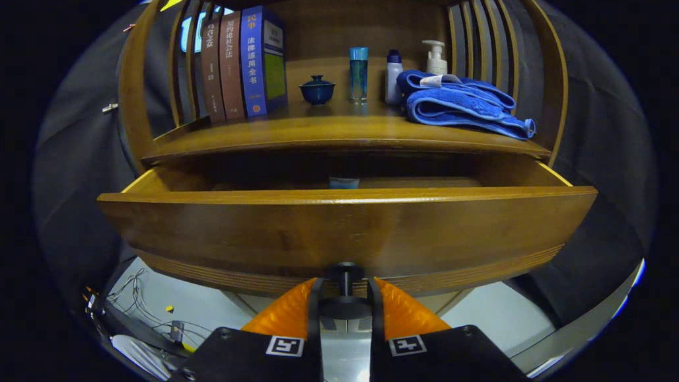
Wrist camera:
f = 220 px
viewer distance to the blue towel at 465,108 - 213 mm
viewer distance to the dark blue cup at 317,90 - 378 mm
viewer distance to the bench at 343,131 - 214 mm
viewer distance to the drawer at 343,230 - 120 mm
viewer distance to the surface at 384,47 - 413 mm
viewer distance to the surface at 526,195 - 105 mm
